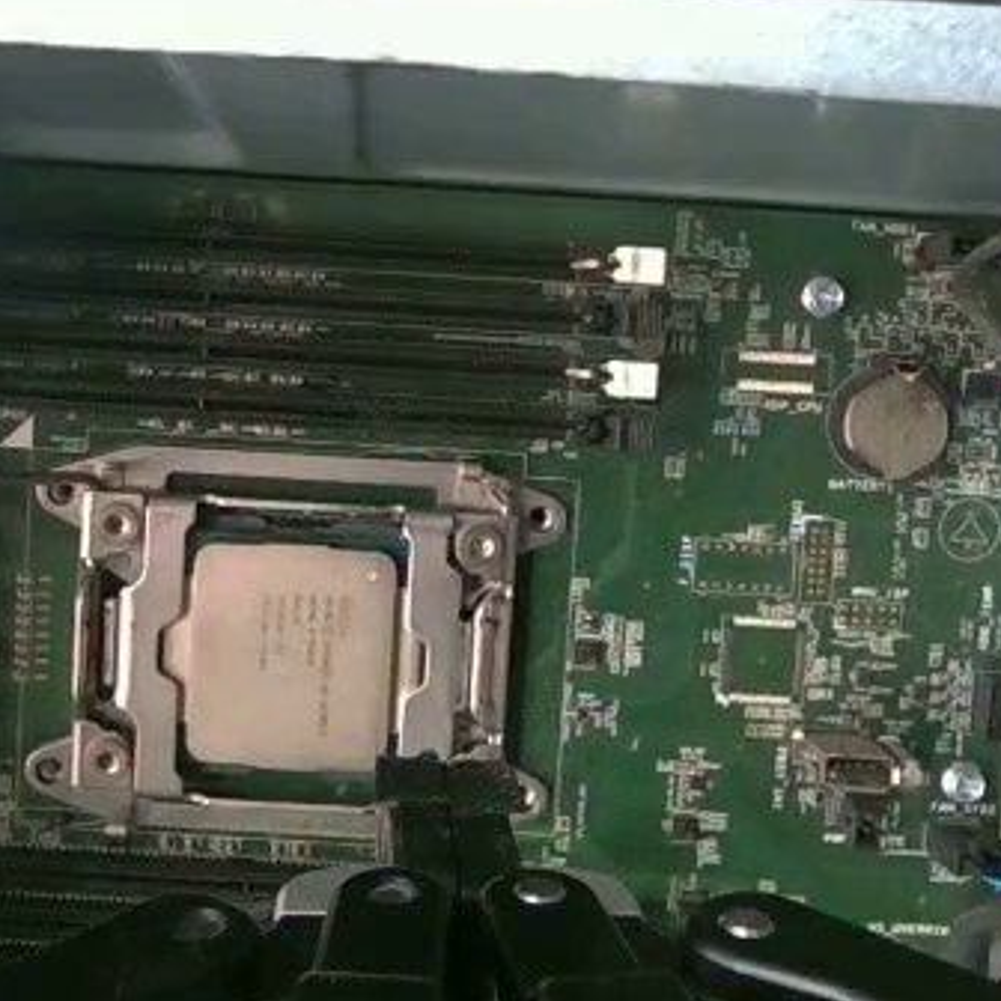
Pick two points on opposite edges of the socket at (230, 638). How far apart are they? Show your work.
Physical size ≈ 8.4 cm
Endpoints: (78, 628), (506, 657)
Apparent size = √((506 − 78)² + (657 − 628)²) = 429 px
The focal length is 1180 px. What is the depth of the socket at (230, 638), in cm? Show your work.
Distance from the camera = focal length × physical size / apparent size = 1180 × 8.4 / 429 = 23.1 cm
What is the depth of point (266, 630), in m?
0.227
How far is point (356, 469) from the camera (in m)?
0.233
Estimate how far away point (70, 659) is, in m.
0.235
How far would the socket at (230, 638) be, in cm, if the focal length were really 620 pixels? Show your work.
Distance from the camera = focal length × physical size / apparent size = 620 × 8.4 / 429 = 12.1 cm
